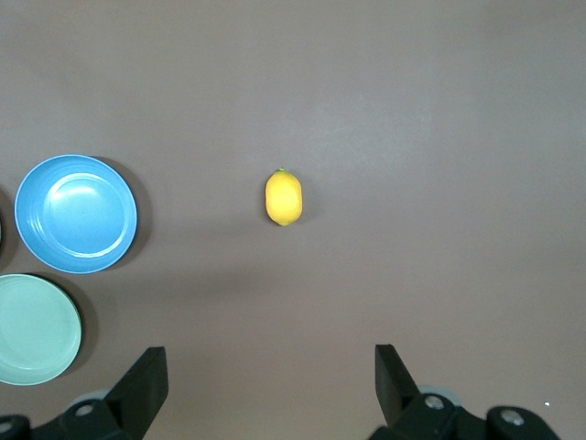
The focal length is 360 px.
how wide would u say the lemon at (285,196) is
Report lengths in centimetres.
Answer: 5.9 centimetres
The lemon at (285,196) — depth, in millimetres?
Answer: 551 millimetres
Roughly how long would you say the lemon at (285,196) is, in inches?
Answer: 3.6 inches
